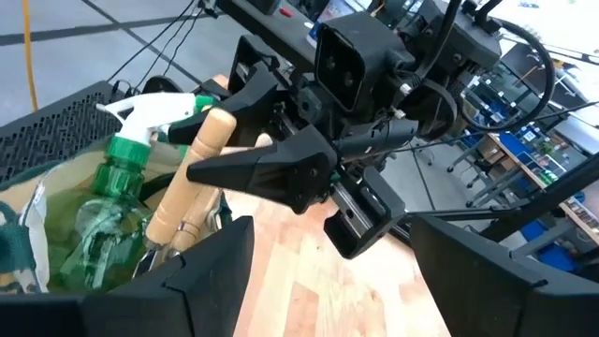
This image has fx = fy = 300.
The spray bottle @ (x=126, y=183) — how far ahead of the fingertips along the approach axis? Approx. 4.4 in
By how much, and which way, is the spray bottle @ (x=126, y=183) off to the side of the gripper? Left 5.6 in
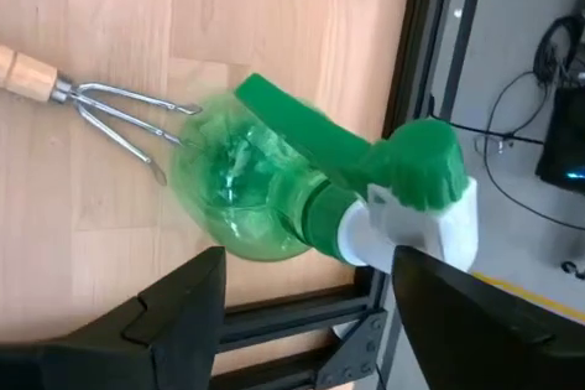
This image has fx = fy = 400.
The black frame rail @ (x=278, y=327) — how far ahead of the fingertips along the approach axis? Approx. 5.4 in
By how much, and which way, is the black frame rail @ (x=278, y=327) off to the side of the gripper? Left 0.1 in
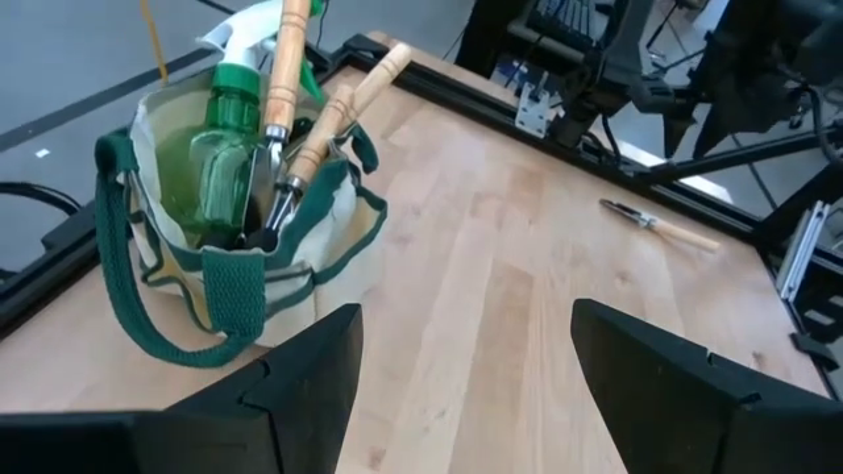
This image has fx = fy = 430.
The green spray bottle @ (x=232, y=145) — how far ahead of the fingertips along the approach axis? Approx. 7.0 in
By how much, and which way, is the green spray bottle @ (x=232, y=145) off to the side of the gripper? Left 5.3 in
